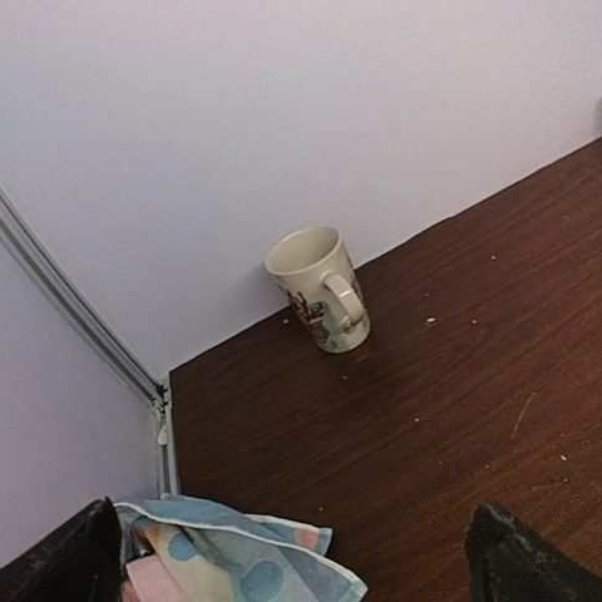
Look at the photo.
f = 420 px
<question>Lining up with the pale pink fabric towel at 154,586 — what's the left/right and up/down move for the gripper? Measure in centimetres. Tell me briefly.</question>
<answer>Roughly 12.8 centimetres left and 27.7 centimetres down.</answer>
<question>How far past the fingertips, in the pointing direction, is the pale pink fabric towel at 154,586? Measure in centimetres. Tell me briefly.</question>
<answer>12.6 centimetres in the pointing direction.</answer>
